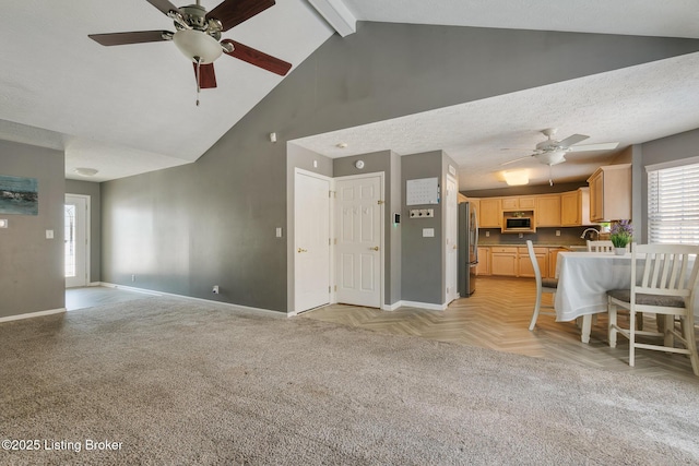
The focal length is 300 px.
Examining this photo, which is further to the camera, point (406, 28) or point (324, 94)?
point (324, 94)

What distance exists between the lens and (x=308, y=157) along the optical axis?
14.9 feet

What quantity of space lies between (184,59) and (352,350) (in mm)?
3660

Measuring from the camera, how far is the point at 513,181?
6.16 m

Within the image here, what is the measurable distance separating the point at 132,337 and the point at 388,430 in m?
3.02

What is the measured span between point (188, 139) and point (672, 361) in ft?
20.5

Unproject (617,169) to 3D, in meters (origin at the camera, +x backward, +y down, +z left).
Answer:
(-4.45, -0.93, -3.92)

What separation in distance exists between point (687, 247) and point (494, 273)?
574 centimetres

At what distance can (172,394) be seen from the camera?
2102 mm

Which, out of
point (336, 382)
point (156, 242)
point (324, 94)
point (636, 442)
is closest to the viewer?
point (636, 442)

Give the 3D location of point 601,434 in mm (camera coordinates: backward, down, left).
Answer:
(-1681, 1117, -1392)

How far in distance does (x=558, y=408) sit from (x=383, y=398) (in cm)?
110

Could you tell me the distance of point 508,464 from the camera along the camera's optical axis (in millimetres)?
1454

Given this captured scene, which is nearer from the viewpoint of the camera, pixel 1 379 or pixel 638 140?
pixel 1 379

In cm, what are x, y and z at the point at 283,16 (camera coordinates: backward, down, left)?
(-339, -241, 74)

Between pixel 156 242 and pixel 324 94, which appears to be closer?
pixel 324 94

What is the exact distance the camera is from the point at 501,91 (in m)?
2.83

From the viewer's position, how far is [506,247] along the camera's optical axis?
7762 millimetres

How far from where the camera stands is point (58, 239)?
458 centimetres

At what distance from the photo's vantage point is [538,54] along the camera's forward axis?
2695 mm

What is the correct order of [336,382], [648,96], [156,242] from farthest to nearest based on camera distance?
1. [156,242]
2. [648,96]
3. [336,382]

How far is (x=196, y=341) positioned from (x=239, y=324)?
65 cm

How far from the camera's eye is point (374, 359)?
2693 mm
